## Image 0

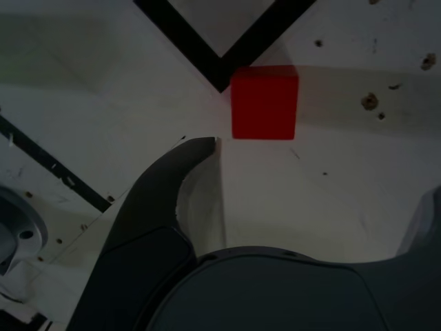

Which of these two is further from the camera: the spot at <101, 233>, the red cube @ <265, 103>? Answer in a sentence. The spot at <101, 233>, it's more distant.
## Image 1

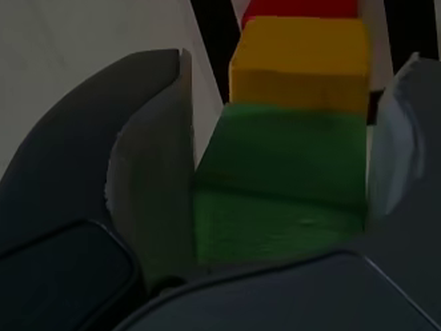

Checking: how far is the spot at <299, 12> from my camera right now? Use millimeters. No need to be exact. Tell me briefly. Roughly 202 mm.
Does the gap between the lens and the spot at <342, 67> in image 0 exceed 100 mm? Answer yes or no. Yes
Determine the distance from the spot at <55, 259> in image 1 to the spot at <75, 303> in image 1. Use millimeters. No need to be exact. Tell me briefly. Roughly 7 mm in a straight line.
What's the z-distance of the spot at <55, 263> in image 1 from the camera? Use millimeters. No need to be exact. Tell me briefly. Maybe 69 mm.
